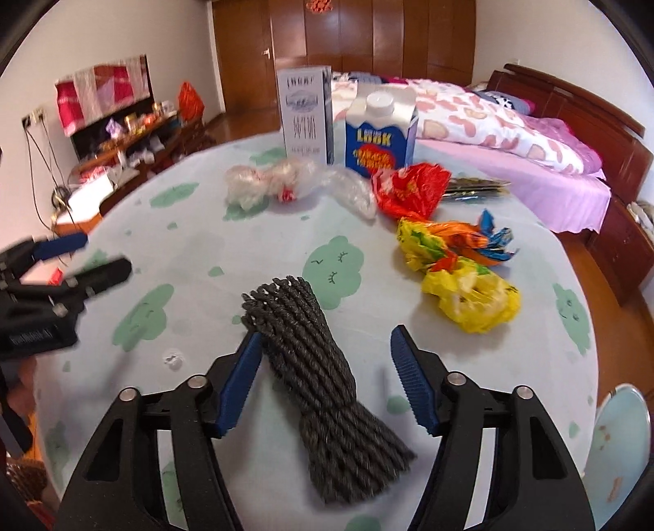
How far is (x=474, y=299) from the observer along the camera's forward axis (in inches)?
4.57

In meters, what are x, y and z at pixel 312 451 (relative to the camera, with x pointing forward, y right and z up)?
(0.083, -0.005, -0.075)

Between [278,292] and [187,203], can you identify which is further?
[187,203]

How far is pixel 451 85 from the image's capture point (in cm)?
137.4

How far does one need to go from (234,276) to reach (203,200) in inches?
5.36

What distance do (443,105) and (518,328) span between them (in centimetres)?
106.7

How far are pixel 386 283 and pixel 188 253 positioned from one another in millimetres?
171

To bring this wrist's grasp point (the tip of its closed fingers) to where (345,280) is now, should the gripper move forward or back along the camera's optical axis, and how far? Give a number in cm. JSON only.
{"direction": "forward", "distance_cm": 4.9}

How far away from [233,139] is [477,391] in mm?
2767

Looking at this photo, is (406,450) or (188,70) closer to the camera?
(406,450)

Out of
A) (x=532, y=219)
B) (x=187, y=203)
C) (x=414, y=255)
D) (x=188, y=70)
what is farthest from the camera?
(x=188, y=70)

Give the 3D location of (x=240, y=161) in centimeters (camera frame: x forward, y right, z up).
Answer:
(32.7, -11.9, 15.4)

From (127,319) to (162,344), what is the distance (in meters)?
0.049

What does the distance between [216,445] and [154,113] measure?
1.802m

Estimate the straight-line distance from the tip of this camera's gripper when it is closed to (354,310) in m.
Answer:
0.037

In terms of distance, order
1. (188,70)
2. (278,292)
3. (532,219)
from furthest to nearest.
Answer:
(188,70) > (532,219) > (278,292)

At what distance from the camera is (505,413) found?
0.189 feet

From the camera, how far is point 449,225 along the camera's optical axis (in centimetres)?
18.4

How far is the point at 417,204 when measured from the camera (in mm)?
206

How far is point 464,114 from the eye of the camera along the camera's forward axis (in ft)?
2.528

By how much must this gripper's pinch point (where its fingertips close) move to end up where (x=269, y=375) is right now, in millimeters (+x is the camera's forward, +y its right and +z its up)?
(3, -32, -25)

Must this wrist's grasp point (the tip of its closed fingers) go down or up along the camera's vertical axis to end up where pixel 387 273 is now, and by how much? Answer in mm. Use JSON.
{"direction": "up", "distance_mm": 32}

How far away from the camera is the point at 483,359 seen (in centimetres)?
12.4

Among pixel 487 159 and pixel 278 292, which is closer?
pixel 278 292

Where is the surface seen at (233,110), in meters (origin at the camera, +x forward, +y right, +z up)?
(3.103, -1.366, 2.384)

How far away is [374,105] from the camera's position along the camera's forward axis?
217 mm

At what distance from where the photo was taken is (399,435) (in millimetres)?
103
